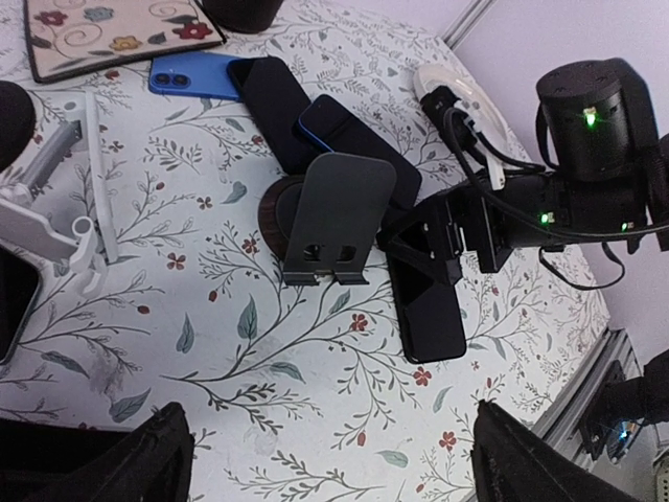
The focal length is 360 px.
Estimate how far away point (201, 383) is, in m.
0.206
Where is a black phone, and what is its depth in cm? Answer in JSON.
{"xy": [275, 98], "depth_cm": 33.0}
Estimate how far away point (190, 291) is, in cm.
23.1
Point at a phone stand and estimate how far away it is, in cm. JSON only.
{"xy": [321, 217], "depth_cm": 24.5}
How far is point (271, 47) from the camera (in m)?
0.395
